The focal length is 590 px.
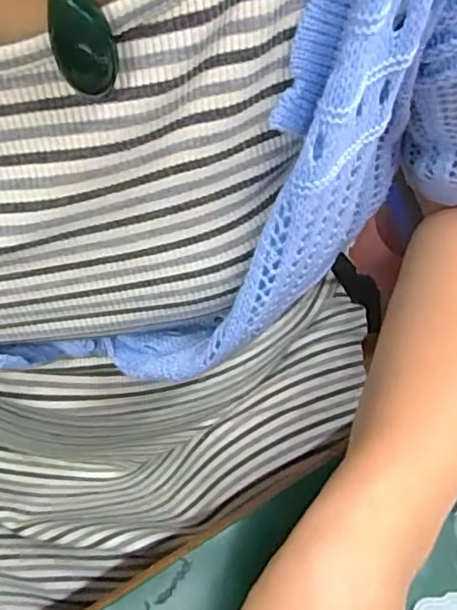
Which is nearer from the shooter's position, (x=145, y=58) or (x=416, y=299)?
(x=145, y=58)

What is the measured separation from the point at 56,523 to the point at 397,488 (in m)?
0.293

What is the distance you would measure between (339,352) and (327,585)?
27.8cm

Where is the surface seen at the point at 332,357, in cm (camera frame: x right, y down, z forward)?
(7.8, 3.9, 44.6)

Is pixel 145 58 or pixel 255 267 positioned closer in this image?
pixel 145 58

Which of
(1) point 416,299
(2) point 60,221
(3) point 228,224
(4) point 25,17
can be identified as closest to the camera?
(4) point 25,17

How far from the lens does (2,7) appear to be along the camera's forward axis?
14.2 cm

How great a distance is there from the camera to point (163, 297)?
23.3cm

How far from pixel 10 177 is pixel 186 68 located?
0.064m

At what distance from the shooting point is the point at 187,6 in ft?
0.500

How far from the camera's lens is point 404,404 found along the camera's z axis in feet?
0.716

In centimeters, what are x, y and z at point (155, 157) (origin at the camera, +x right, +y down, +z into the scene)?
(-2.3, -4.7, 18.5)

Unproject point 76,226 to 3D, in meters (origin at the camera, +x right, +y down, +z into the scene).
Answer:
(-0.052, -0.027, 0.197)

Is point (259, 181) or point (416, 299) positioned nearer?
point (259, 181)

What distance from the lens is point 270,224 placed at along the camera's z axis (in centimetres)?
19.9

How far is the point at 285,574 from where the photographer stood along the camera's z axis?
7.43 inches

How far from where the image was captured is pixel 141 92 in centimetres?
16.6

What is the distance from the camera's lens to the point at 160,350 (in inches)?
10.84

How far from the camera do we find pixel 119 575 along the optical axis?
0.395 metres

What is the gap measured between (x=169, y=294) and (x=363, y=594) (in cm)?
12.4

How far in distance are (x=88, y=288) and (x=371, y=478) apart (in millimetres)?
122

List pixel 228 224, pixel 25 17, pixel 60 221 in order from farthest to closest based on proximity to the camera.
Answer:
pixel 228 224 → pixel 60 221 → pixel 25 17
